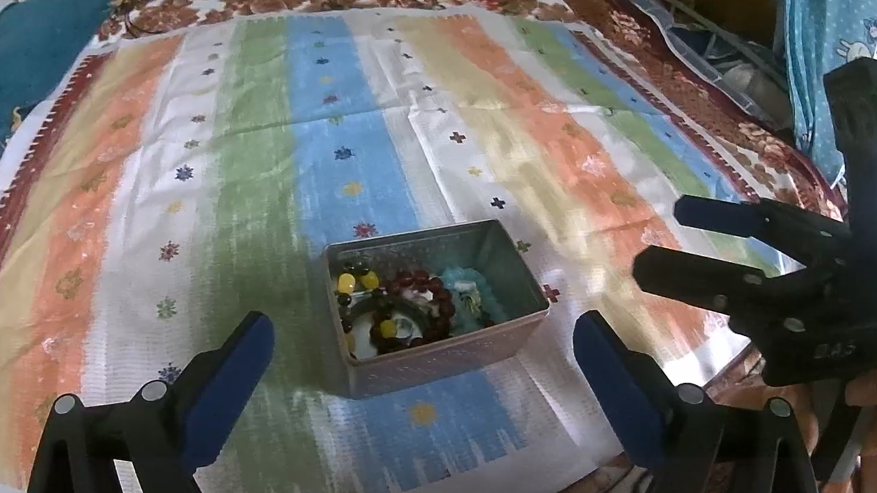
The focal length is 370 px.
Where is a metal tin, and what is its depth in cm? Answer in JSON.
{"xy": [482, 246], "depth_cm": 31.3}
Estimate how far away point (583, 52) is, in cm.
79.6
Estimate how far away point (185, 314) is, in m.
0.252
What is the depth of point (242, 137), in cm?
41.4
